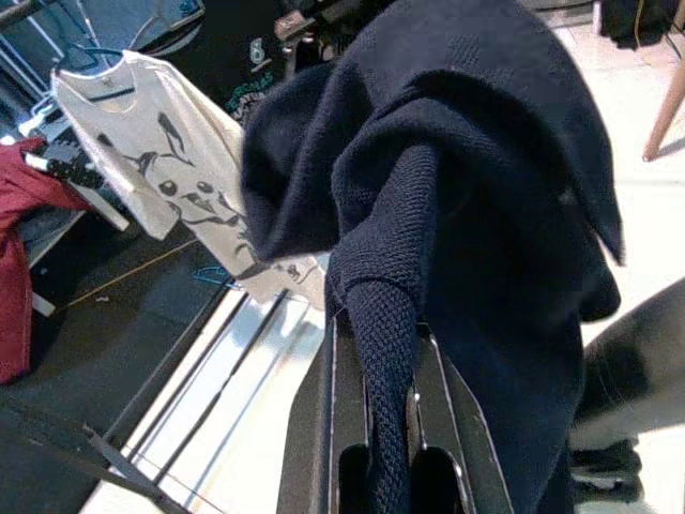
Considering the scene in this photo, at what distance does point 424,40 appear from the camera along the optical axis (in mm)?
117

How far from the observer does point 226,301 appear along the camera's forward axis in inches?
50.57

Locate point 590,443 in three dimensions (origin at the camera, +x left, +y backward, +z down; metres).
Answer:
(-0.255, -0.451, 0.194)

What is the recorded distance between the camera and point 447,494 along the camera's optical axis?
0.063 m

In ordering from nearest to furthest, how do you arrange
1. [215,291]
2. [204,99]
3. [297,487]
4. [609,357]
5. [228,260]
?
[297,487] → [609,357] → [204,99] → [228,260] → [215,291]

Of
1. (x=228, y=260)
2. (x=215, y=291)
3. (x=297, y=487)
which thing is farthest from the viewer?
(x=215, y=291)

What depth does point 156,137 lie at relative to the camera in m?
0.741

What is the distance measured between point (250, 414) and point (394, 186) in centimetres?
104.2

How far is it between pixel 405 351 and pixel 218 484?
1.041m

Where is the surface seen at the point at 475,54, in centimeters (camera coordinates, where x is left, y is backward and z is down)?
(-3.0, -10.1, -4.7)

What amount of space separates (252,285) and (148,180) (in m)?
0.314

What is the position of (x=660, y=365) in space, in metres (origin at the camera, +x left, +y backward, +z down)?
(-0.232, -0.319, 0.080)

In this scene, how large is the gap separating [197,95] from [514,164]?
0.661 m

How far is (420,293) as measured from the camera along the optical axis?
82 mm

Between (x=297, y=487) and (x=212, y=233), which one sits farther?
(x=212, y=233)

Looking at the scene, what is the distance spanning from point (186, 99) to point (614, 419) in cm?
68.0

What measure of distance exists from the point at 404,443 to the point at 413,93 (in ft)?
0.247

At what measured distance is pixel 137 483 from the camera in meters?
0.897

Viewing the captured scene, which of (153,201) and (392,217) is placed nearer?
(392,217)

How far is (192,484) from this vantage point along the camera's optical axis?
38.18 inches

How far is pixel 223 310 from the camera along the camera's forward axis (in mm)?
1267

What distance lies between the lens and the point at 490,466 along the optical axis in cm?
6.4

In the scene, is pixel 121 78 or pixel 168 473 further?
pixel 168 473
